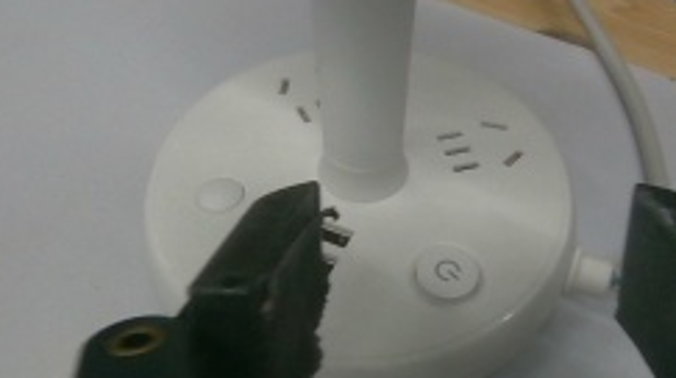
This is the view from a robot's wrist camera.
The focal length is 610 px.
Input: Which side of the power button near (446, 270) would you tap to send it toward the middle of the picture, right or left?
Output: right
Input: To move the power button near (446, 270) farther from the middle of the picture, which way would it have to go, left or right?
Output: right
